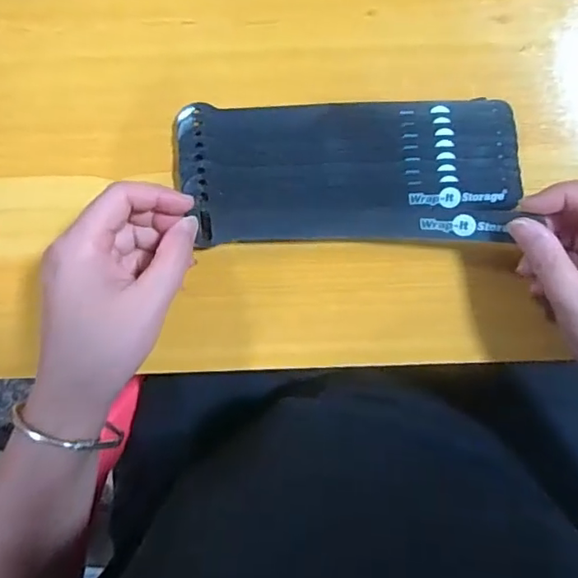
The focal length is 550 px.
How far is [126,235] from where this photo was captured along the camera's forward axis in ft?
1.052

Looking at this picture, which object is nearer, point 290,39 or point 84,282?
point 84,282

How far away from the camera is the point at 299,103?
321mm

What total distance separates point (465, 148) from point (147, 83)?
0.199m

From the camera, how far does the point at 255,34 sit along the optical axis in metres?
0.318

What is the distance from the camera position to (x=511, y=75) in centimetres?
31.3

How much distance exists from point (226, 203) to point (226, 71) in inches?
3.24

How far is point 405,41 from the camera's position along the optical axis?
315 mm

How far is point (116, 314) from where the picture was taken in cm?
28.5

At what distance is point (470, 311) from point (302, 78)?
0.174 metres

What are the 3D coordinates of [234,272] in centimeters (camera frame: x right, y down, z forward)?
(-3.2, -1.3, 33.9)

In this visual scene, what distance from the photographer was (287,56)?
31.9 cm

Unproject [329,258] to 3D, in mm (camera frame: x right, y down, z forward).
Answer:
(26, -21, 342)

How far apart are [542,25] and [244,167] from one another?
0.204 meters

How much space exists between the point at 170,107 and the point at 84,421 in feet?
0.588

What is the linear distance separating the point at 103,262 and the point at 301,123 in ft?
0.449

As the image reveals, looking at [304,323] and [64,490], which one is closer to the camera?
[64,490]

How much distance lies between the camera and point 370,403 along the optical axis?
0.352 meters

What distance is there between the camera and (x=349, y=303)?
0.345 m

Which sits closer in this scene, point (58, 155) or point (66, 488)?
point (66, 488)

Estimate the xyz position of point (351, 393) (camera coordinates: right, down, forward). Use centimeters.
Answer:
(4.0, 6.1, 35.6)
